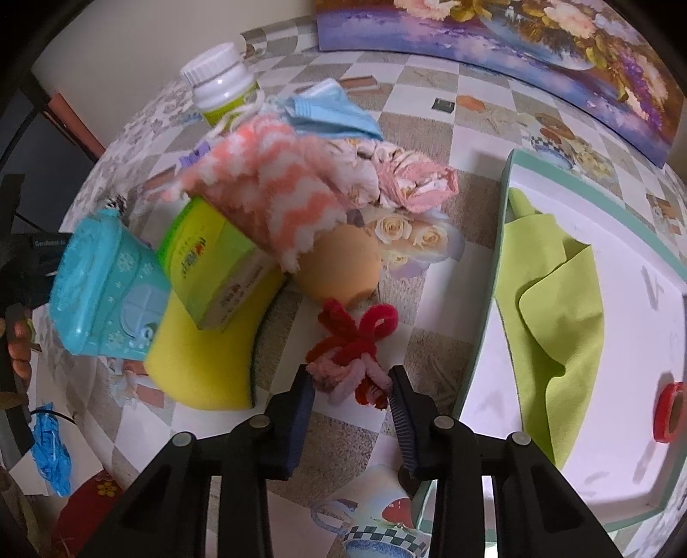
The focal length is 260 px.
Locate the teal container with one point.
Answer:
(107, 296)

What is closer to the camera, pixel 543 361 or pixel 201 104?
pixel 543 361

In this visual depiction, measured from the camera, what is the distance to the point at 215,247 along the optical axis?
0.109m

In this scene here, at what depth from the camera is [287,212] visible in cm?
10.0

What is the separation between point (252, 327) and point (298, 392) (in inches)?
2.34

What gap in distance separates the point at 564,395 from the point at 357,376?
0.117m

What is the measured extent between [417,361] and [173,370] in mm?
136

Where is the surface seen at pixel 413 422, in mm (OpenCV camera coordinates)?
(22, 40, 81)

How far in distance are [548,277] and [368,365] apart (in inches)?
4.75

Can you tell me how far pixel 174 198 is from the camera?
100mm

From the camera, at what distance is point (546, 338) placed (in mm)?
116

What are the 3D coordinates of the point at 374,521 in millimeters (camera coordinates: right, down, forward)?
(15, 127, 114)

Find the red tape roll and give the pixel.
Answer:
(668, 412)

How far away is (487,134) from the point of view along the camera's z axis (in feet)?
0.572

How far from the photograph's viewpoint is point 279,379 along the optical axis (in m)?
0.145

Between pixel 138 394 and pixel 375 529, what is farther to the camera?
pixel 138 394

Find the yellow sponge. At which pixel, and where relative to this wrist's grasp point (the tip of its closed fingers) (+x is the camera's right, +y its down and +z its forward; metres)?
(211, 365), offset (-0.072, -0.004, -0.008)

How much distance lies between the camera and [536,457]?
54 mm

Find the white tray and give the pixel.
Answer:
[636,429]

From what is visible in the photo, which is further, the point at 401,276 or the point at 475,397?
the point at 401,276

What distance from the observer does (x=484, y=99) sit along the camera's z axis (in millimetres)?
189

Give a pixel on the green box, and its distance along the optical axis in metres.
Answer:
[215, 275], 0.106 metres
